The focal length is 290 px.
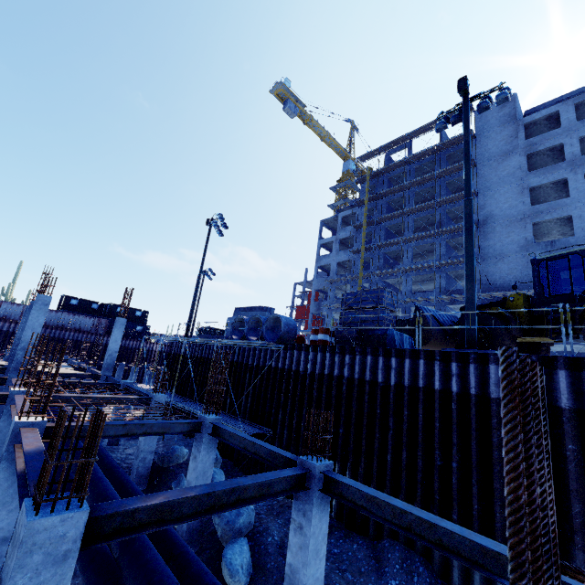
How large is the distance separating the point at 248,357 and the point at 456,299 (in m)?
25.6

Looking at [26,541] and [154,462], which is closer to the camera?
[26,541]

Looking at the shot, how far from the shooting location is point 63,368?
20969 millimetres

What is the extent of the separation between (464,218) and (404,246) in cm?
2891

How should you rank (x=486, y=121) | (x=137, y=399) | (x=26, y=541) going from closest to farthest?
(x=26, y=541) < (x=137, y=399) < (x=486, y=121)

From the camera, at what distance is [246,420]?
1533 centimetres

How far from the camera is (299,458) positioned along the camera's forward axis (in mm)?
6957

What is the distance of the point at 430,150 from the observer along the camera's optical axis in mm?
38094

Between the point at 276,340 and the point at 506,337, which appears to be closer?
the point at 506,337

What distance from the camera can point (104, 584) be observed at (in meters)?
6.17

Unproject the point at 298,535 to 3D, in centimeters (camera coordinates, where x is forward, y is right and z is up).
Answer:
(643, 13, -534)

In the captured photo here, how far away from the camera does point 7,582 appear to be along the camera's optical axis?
314 cm

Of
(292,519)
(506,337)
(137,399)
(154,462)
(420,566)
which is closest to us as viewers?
(292,519)

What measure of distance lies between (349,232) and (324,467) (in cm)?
4208

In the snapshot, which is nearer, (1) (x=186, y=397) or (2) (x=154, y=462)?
(2) (x=154, y=462)

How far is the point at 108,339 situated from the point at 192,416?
30621 mm

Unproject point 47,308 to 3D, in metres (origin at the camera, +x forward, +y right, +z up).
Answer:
(15.09, -12.66, -0.83)

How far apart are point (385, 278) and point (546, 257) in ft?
92.3

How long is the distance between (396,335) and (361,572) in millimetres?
7793

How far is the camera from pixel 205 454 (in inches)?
391

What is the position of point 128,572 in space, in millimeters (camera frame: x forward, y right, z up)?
(5980, -3355, -5728)

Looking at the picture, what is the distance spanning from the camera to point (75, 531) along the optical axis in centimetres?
355

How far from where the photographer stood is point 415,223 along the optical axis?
133 ft
